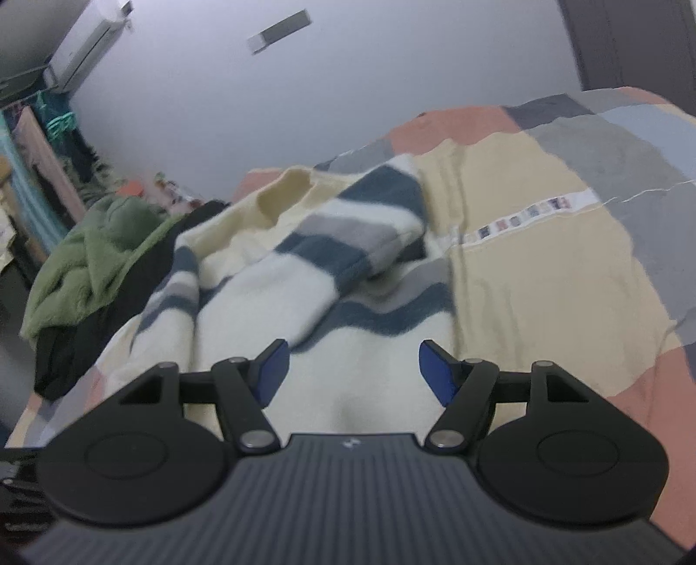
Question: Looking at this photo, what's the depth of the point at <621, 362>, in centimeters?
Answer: I'd estimate 14.4 cm.

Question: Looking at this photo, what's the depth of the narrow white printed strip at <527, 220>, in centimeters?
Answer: I'd estimate 28.8 cm.

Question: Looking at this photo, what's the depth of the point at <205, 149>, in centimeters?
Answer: I'd estimate 165.0 cm.

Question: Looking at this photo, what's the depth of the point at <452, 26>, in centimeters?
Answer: I'd estimate 112.2 cm.

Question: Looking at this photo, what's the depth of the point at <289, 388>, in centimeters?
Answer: I'd estimate 22.0 cm.

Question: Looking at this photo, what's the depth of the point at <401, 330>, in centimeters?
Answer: I'd estimate 23.4 cm.

